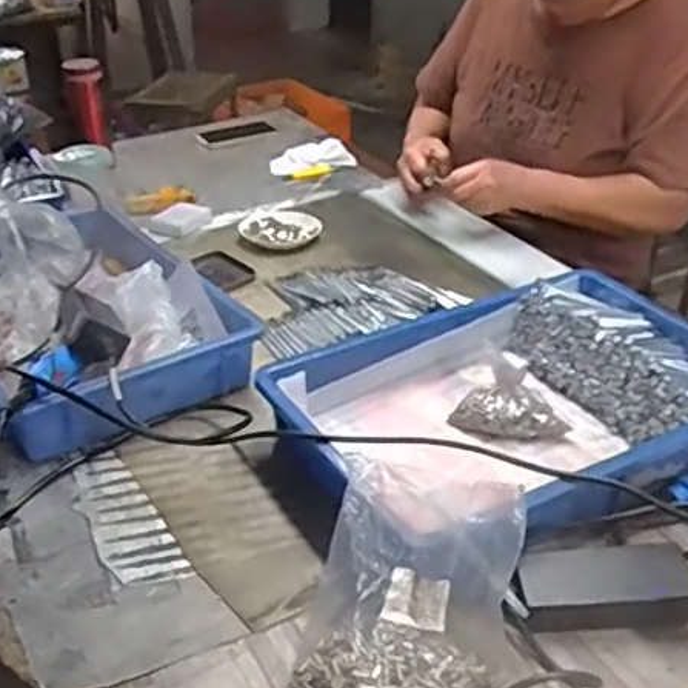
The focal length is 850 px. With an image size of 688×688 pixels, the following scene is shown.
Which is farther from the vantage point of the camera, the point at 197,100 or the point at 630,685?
the point at 197,100

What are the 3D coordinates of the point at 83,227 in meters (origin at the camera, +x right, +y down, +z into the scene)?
(-0.343, -0.154, 1.118)

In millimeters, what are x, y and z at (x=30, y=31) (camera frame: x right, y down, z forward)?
(-876, -868, 2397)

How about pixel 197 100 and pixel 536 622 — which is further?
pixel 197 100

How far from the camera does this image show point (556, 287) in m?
0.938

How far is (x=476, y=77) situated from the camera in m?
1.292

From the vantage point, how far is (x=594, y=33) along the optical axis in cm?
116.9

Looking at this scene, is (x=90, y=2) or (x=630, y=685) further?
(x=90, y=2)

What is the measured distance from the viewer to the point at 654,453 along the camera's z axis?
73.4cm

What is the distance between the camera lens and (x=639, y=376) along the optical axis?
2.723 feet

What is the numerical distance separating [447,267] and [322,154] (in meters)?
0.387

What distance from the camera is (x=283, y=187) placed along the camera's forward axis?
1382mm

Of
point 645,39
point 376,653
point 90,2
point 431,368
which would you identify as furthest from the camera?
point 90,2

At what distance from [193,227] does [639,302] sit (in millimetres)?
641

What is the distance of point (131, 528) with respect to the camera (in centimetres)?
73.8

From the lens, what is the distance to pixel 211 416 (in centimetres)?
88.0

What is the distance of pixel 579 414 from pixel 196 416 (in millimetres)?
390

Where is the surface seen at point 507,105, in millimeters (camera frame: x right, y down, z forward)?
(220, -324, 1231)

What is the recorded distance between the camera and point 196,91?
2.361 metres

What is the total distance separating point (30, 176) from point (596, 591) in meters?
0.932

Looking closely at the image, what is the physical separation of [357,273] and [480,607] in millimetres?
576

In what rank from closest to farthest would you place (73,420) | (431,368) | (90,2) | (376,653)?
1. (376,653)
2. (73,420)
3. (431,368)
4. (90,2)

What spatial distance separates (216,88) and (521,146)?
4.398ft
